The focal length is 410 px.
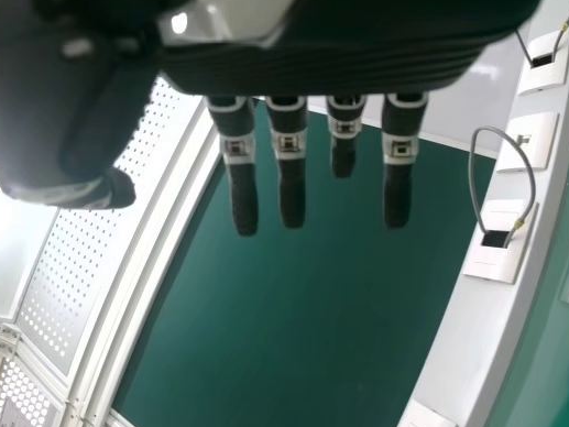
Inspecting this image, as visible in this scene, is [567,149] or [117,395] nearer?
[567,149]

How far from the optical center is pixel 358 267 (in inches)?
24.74

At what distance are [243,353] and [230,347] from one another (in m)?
0.027

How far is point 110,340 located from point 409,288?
56.2 centimetres

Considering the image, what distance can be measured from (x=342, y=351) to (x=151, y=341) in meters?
0.358

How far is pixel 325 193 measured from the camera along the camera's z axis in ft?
2.266

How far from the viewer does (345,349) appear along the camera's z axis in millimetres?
597

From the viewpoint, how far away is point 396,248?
613mm

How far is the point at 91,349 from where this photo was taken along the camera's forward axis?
0.770m

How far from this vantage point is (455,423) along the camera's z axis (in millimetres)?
435

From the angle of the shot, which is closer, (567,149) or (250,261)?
(567,149)

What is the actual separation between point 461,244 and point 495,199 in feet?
0.278

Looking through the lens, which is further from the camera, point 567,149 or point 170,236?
point 170,236

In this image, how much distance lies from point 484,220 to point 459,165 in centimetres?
11.1

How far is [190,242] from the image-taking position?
0.760 meters

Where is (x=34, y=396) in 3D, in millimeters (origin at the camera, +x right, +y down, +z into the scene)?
(-586, 427, 818)

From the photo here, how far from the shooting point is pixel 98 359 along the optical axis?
0.754 metres

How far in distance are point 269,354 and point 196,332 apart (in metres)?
0.142

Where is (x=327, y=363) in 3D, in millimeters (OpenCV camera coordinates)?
(63, 227, 600)

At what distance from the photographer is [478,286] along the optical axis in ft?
1.656

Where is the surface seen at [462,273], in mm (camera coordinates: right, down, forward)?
(247, 85, 542)
